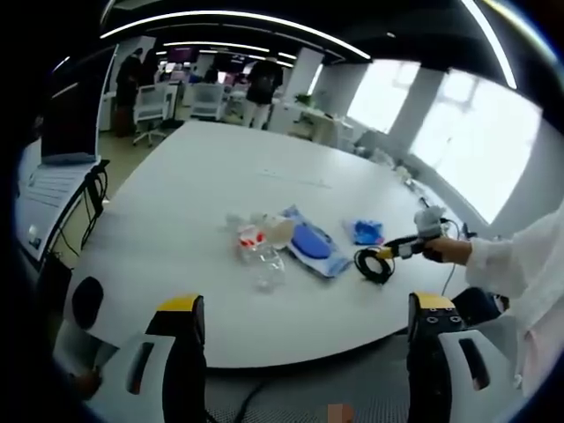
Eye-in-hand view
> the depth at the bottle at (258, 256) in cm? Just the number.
32.2
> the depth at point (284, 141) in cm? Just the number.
102.0
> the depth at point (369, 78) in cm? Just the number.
323.1
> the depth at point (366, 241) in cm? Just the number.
52.8
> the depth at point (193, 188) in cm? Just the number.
45.9
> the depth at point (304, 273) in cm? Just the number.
37.9
